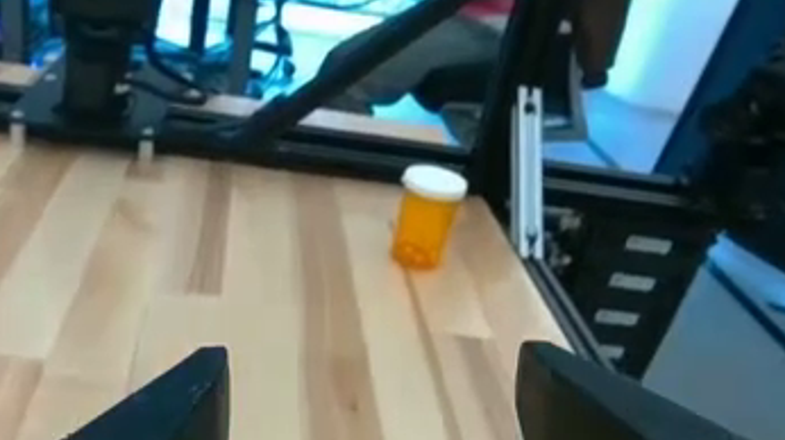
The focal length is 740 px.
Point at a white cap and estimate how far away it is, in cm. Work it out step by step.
Pixel: (429, 182)
Opposite edges: (404, 172), (466, 193)
Size in the image = sqrt((466 - 404)^2 + (193 - 172)^2) = 65 px
True size: about 4.7 cm
Depth = focal length * true size / size in the image = 740 * 4.7 / 65 = 53.5 cm
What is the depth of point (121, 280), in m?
0.467
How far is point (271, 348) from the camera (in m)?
0.431
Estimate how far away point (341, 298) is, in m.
0.492
